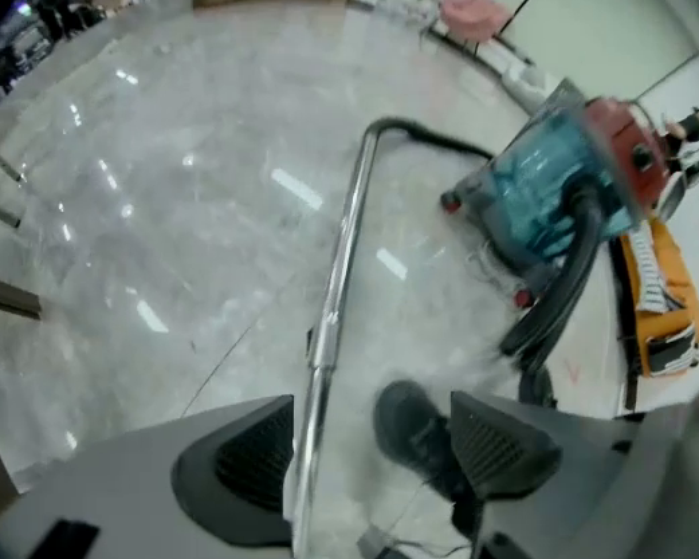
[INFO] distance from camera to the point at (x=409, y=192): 45 centimeters
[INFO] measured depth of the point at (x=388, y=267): 38 centimeters
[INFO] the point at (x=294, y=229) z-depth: 36 centimeters
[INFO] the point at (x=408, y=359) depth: 33 centimeters
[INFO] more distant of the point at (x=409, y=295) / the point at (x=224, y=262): the point at (x=409, y=295)
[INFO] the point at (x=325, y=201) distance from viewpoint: 39 centimeters
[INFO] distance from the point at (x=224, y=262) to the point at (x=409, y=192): 41 centimeters
